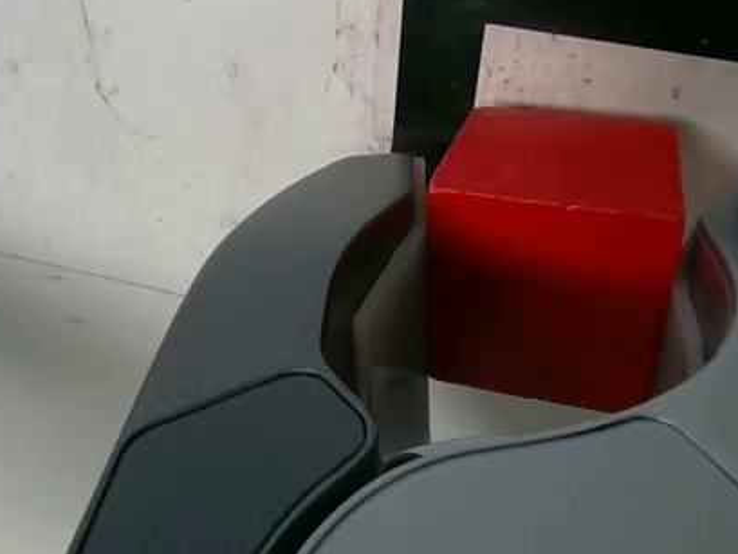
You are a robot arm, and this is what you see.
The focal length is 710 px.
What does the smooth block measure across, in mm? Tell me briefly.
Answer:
Close to 38 mm.
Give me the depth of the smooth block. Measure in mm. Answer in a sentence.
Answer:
It's roughly 107 mm from the lens.
